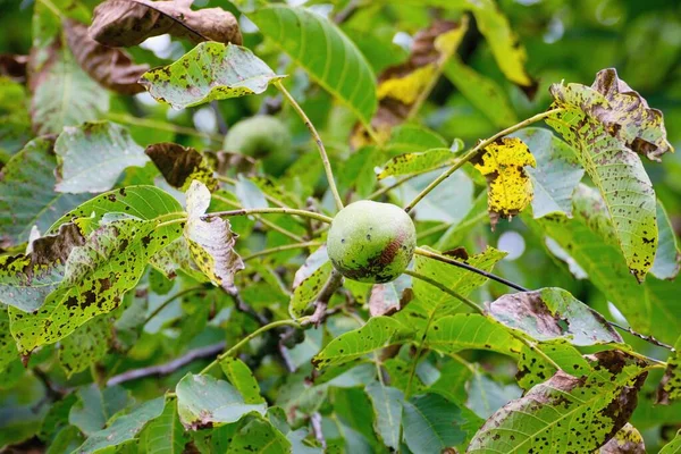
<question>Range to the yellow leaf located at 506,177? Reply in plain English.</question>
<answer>Seen from the camera, the yellow leaf located at 506,177 lies at a depth of 599 millimetres.</answer>
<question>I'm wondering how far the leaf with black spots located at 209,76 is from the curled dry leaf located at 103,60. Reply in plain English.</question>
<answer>Going straight from the curled dry leaf located at 103,60 to the leaf with black spots located at 209,76 covers 230 millimetres.</answer>
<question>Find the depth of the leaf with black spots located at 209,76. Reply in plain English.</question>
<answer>From the look of it, the leaf with black spots located at 209,76 is 581 millimetres from the camera.</answer>
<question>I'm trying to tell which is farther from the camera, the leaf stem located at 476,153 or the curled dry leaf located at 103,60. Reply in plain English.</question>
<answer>From the camera's viewpoint, the farther of the leaf stem located at 476,153 and the curled dry leaf located at 103,60 is the curled dry leaf.</answer>
